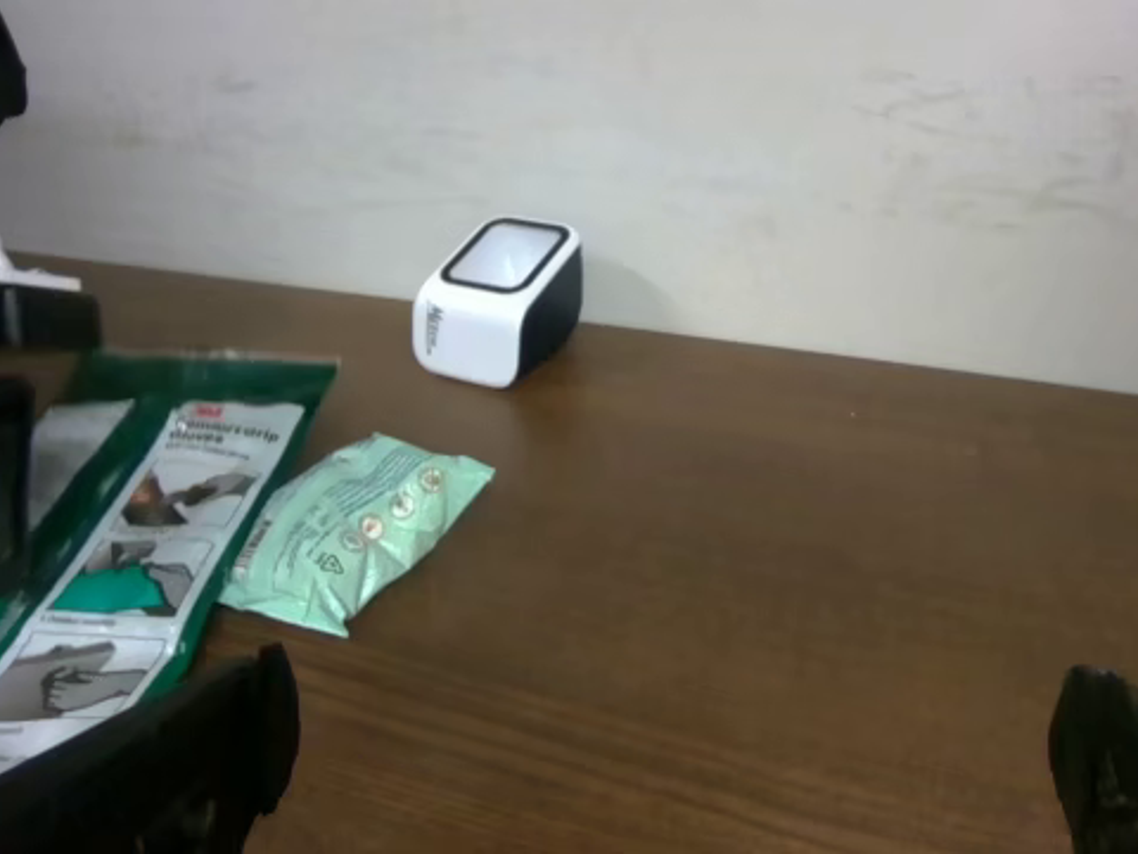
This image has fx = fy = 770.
In the real world, how wide is the white barcode scanner?
A) 10.2 centimeters
B) 19.9 centimeters
C) 5.2 centimeters
Answer: A
What distance separates the white barcode scanner from the camera?
A) 52.7 centimeters
B) 85.2 centimeters
C) 32.6 centimeters
D) 20.2 centimeters
Answer: A
What's your best estimate of how long the packet at (359, 518) is?
A) 5.8 centimeters
B) 3.3 centimeters
C) 10.1 centimeters
Answer: C
Along the viewing direction, how far away is the packet at (359, 518)?
A) 17.2 centimeters
B) 33.9 centimeters
C) 8.7 centimeters
D) 4.4 centimeters
Answer: B
How long is the white barcode scanner in reality?
A) 14.5 centimeters
B) 20.7 centimeters
C) 29.6 centimeters
Answer: A
